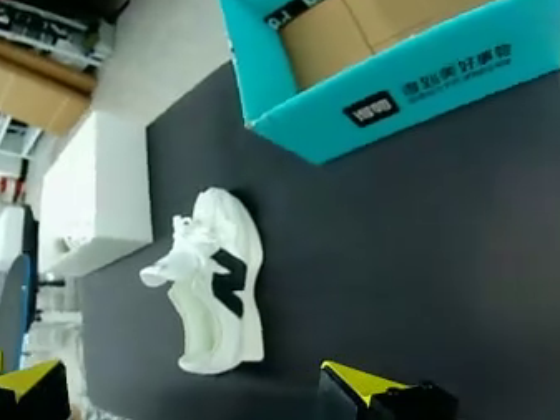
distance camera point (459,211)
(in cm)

38.3 cm.

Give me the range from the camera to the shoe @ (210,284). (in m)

0.472 m.

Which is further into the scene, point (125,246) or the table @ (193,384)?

Point (125,246).

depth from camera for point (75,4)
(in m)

2.823 m.

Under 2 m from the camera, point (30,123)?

No.

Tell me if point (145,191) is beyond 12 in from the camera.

Yes.

